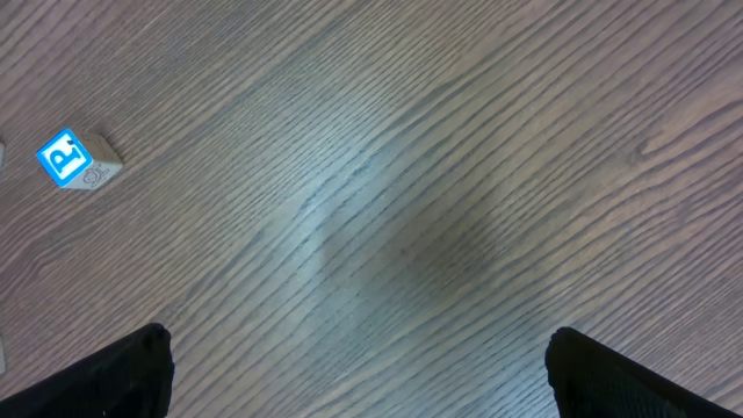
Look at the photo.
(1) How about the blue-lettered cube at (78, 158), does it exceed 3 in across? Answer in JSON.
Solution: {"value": false}
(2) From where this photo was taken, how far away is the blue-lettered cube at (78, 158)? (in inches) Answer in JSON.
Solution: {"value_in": 9.8}
